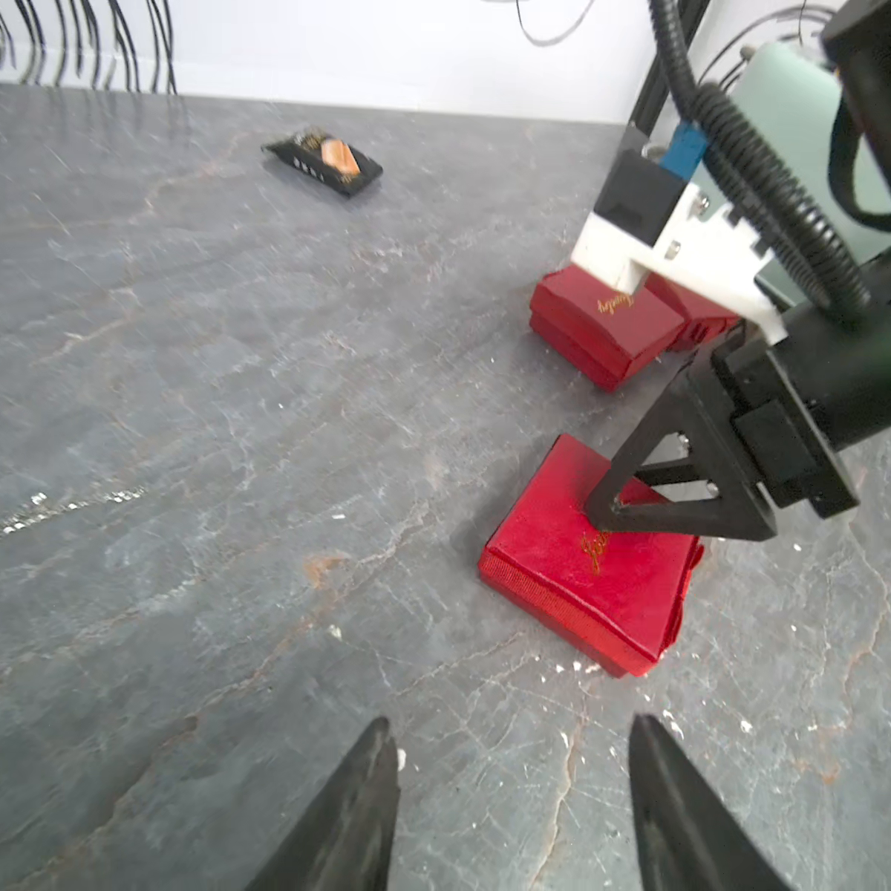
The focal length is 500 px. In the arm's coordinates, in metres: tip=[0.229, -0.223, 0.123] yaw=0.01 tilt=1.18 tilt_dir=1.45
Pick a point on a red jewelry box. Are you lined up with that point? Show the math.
Red jewelry box: pixel (702, 323)
Spot straight below the gripper: (408, 810)
Error right in the image ≈ 0.183 m
Error up in the image ≈ 0.297 m
Image right, in the arm's axes = (cos(yaw), sin(yaw)) = (cos(0.01), sin(0.01)) = (1.000, 0.010)
Image up, in the arm's axes = (-sin(yaw), cos(yaw)) = (-0.010, 1.000)
Move = error right × image right + error up × image up = 0.183 × (1.000, 0.010) + 0.297 × (-0.010, 1.000) = (0.180, 0.299) m
Target = tip + move = (0.229, -0.223) + (0.180, 0.299) = (0.409, 0.076) m
Length of the move = √(0.180² + 0.299²) = 0.349 m
Lined up (within 0.02 m)? 0.349 ≥ 0.02, so no
